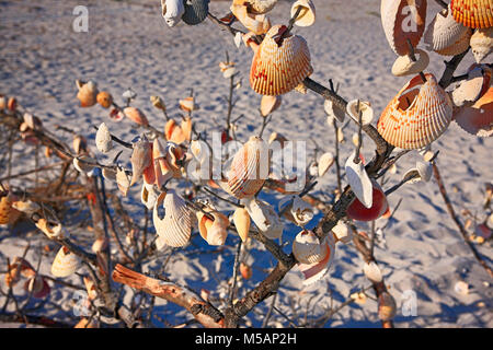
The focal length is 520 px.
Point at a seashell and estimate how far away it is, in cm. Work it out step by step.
Location: (416, 114)
Edge pixels: (387, 141), (443, 89)
Apparent size = √((443 − 387)² + (141 − 89)²) = 76 px
Real size ≈ 8.0 cm
Distance = focal length × real size ÷ apparent size = 520 × 8.0 ÷ 76 = 54.7 cm
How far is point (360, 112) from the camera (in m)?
0.572
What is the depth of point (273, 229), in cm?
62.3
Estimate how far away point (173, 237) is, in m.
0.644
